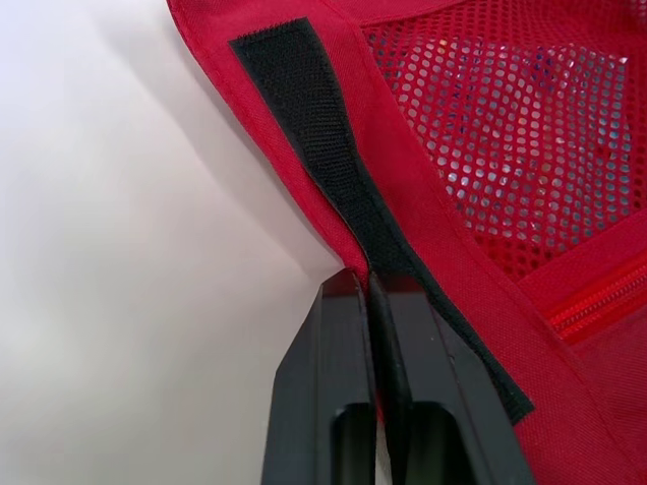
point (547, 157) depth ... 0.117 m.
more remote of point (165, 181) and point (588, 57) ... Point (588, 57).
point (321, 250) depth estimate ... 0.105 m.
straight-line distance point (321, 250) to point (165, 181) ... 0.044 m.
